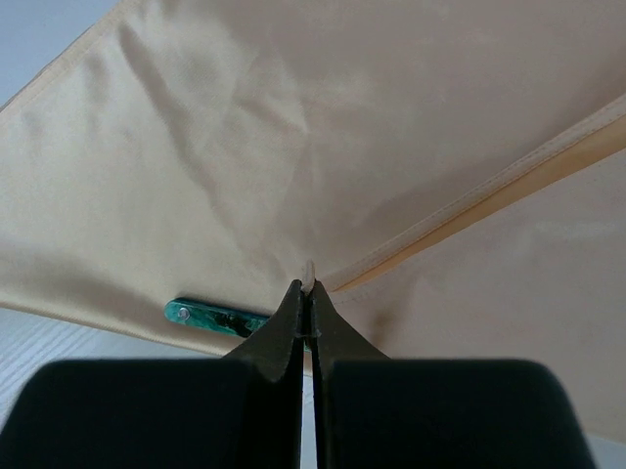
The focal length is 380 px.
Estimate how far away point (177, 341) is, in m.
0.206
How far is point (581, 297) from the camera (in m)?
0.176
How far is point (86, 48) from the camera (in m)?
0.209
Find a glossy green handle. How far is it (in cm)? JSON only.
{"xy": [210, 315], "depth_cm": 20.0}
